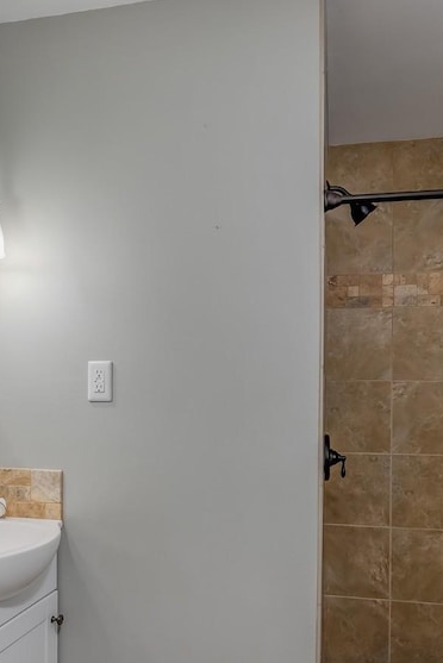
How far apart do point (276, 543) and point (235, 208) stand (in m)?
0.96

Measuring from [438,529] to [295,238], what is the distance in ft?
5.11

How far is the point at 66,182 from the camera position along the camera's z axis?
73.9 inches

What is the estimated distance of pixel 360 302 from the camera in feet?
8.70

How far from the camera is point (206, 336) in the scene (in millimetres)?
1707

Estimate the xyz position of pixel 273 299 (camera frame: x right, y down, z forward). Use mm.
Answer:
(147, -84, 1672)

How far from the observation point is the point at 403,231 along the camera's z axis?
2.65 meters

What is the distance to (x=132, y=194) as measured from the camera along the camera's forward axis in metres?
1.81

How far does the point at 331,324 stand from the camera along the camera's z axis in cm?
266

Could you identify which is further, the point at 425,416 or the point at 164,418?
the point at 425,416

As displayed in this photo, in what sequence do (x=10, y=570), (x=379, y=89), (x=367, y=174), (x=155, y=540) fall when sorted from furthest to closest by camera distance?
(x=367, y=174) > (x=379, y=89) > (x=155, y=540) > (x=10, y=570)

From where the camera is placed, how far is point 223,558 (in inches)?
63.6

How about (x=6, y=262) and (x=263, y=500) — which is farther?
(x=6, y=262)

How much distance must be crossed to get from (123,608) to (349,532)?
1.23 meters

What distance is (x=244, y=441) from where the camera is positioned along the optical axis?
5.39ft

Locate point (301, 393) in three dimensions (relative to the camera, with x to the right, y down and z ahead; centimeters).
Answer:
(23, 18, 162)

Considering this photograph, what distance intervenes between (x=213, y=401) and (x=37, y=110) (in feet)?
3.49

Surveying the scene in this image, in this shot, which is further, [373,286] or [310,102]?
[373,286]

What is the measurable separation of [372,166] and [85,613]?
87.0 inches

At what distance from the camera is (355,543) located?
2.51 m

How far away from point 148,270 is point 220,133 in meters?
0.44

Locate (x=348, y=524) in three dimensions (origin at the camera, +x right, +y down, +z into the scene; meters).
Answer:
(0.58, 0.88, 2.53)

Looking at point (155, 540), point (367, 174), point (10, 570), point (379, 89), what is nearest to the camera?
point (10, 570)
